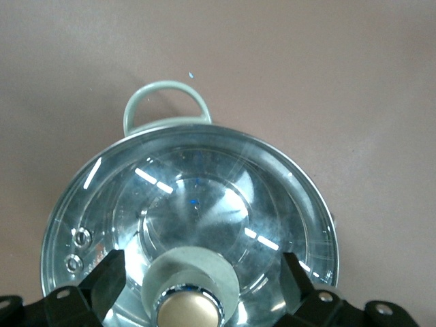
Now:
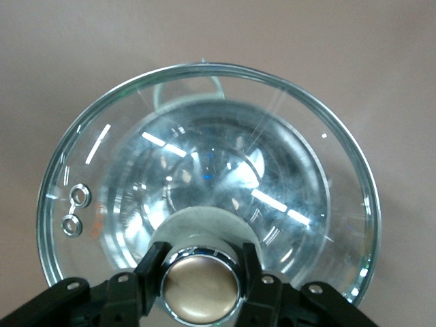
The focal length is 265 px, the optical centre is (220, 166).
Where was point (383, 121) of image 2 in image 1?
[390, 148]
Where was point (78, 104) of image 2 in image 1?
[42, 119]
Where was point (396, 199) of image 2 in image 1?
[403, 235]
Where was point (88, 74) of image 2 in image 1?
[56, 85]
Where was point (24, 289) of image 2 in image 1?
out of view
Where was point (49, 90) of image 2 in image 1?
[8, 102]
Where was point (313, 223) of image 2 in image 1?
hidden
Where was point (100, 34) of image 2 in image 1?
[71, 40]
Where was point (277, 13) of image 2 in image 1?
[275, 25]
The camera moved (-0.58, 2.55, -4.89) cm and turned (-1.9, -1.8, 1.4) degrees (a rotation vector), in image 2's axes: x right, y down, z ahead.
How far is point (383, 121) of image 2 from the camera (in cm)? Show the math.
Match in image 1: (390, 148)
Lens distortion: small
Without the rotation = (390, 148) rotated by (1.9, 1.8, -1.4) degrees = (402, 134)
Shift in x = 402 - 383 = 19 px
Pixels from centre = 402 - 220 = 182 px
Depth = (focal length × move right - pixels from centre × move ahead) / shift = (265 × (-0.58) - 182 × (-4.89)) / 19 = (-153.7 - (-889.98)) / 19 = 736.28 / 19 = 38.8 cm
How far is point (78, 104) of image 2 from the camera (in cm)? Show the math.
Match in image 1: (42, 119)
Lens distortion: small
Without the rotation = (42, 119) rotated by (1.9, 1.8, -1.4) degrees = (52, 115)
Shift in x = 52 - 78 = -26 px
Pixels from centre = 52 - 220 = -168 px
Depth = (focal length × move right - pixels from centre × move ahead) / shift = (265 × (-0.58) - (-168) × (-4.89)) / (-26) = (-153.7 - 821.52) / (-26) = -975.22 / (-26) = 37.5 cm
